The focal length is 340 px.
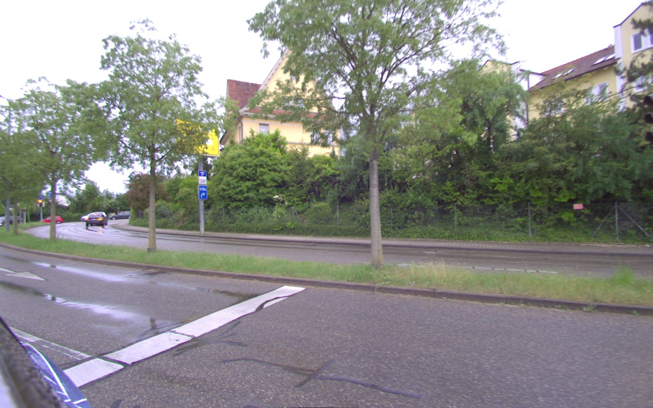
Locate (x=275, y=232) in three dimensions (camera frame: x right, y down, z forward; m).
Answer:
(-2.75, 1.71, 20.53)

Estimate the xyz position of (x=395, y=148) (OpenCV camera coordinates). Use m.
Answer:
(3.94, -2.81, 17.99)

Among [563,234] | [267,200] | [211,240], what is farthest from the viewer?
[267,200]

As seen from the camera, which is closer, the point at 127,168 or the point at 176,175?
the point at 127,168

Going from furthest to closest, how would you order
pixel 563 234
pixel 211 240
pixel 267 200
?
pixel 267 200, pixel 211 240, pixel 563 234

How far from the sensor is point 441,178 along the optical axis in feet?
55.7

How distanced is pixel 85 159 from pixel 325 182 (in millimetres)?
12463

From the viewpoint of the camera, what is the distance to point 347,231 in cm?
1851

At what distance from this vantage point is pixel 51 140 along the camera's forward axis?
43.3ft

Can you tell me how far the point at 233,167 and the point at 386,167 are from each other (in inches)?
440

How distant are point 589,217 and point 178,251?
56.3ft

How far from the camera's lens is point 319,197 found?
22.0 metres

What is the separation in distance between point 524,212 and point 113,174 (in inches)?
656

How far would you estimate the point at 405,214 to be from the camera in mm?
16797

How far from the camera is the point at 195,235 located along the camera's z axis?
2567 centimetres

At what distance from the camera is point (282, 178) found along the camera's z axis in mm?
24390

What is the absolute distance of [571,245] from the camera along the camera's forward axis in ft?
45.3

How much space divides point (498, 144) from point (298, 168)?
37.1 feet

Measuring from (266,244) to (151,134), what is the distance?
11.1m

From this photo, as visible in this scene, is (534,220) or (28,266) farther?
(534,220)

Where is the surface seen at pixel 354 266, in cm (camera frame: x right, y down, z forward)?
(100, 186, 1025)

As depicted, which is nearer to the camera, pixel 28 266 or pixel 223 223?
pixel 28 266

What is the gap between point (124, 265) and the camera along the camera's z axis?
9559 millimetres
